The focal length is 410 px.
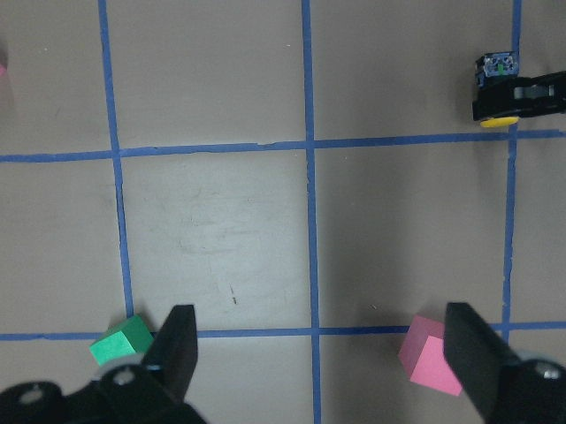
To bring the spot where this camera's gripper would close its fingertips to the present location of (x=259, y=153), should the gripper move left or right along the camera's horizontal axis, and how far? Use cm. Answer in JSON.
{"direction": "left", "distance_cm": 4.8}

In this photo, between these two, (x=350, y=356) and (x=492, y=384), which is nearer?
(x=492, y=384)

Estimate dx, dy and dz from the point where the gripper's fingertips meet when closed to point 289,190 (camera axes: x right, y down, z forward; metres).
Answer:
(-0.012, -0.063, 0.345)

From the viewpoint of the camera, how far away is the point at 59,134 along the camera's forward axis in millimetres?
504

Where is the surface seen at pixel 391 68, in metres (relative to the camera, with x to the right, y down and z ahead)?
(0.117, -0.165, 0.480)

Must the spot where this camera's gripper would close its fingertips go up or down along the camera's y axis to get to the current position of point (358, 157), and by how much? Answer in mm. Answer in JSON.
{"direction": "up", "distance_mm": 102}

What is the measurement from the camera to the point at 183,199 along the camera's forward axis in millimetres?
510

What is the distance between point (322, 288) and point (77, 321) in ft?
1.056

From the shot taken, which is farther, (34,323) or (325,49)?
(34,323)

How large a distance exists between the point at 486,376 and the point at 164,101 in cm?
46.6

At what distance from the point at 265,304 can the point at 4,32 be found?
0.454 m

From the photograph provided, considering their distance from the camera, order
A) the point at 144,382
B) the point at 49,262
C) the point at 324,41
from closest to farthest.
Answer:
1. the point at 144,382
2. the point at 324,41
3. the point at 49,262

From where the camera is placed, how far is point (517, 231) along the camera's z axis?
503 millimetres

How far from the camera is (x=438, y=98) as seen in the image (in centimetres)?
48.3

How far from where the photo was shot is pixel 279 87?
48.7 centimetres

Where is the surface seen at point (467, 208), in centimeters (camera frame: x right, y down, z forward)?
(21.5, -0.2, 50.1)

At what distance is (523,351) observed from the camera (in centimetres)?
52.5

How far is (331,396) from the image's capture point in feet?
1.778

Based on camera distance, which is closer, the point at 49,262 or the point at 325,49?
the point at 325,49

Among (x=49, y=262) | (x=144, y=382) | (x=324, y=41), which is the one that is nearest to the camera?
(x=144, y=382)

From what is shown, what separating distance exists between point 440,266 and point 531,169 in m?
0.157

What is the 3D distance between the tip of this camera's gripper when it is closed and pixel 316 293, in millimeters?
370

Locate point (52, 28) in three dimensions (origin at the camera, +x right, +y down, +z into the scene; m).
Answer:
(-0.280, -0.215, 0.486)

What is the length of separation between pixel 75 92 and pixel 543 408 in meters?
0.546

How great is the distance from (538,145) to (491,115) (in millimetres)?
94

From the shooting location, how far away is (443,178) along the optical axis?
1.629 ft

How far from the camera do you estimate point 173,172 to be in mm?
506
